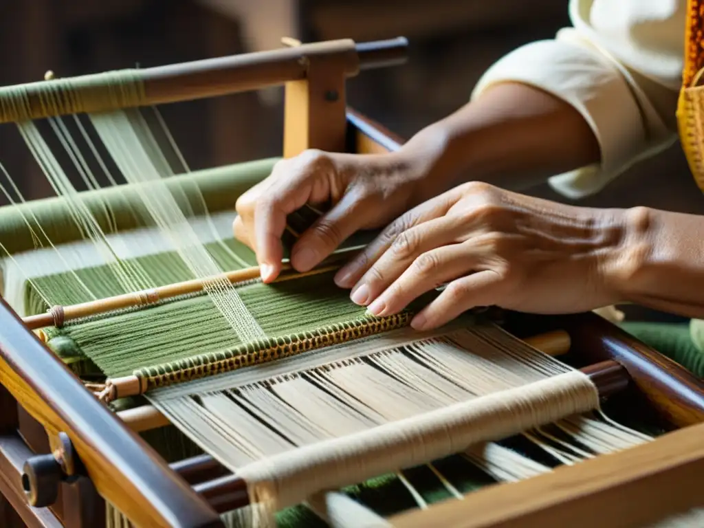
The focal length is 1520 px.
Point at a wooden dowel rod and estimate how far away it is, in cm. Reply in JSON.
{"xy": [156, 418], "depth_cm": 100.7}
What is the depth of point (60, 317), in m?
1.084
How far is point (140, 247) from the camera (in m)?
1.257
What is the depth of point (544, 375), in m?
1.070
